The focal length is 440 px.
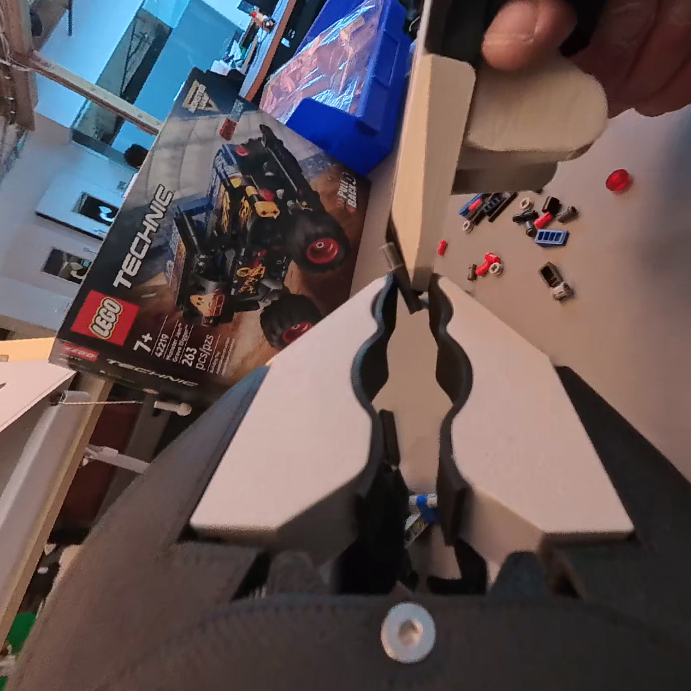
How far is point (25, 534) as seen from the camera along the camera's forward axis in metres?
0.342

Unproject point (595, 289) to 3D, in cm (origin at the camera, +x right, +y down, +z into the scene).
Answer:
(11.8, -2.7, 18.8)

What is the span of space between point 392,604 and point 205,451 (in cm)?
4.2

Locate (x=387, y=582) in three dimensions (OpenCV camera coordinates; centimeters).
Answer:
(2.2, 10.7, 20.5)

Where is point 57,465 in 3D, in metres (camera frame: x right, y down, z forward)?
(-0.204, 0.085, 0.368)

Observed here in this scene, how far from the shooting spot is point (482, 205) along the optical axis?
0.280m

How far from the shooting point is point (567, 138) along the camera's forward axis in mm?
117

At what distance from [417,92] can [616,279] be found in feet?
0.420

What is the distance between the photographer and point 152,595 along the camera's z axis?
0.062 meters

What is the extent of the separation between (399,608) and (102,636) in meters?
0.035

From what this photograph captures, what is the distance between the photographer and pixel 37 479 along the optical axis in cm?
35.4

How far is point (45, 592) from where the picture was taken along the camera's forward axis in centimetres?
192.0

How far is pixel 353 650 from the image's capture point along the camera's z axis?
0.050 m

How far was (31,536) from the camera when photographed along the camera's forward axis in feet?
1.133

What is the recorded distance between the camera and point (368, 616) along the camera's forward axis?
0.052 metres

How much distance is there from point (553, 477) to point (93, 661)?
0.064m
